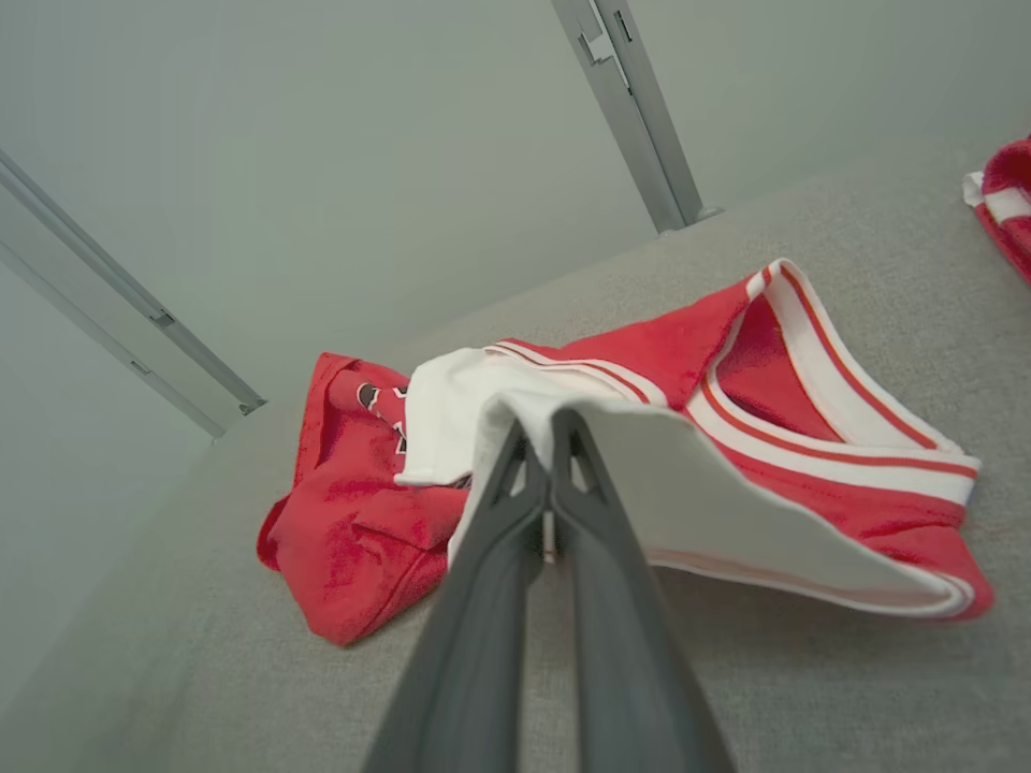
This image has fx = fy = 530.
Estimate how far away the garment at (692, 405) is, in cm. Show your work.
Real size ≈ 24.3 cm
Edge pixels: (451, 352), (978, 469)
Apparent size = sqrt((978 - 451)^2 + (469 - 352)^2) = 540 px
Depth = focal length * real size / apparent size = 530 * 24.3 / 540 = 23.9 cm
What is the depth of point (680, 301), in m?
0.323
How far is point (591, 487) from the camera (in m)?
0.084
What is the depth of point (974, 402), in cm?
18.3
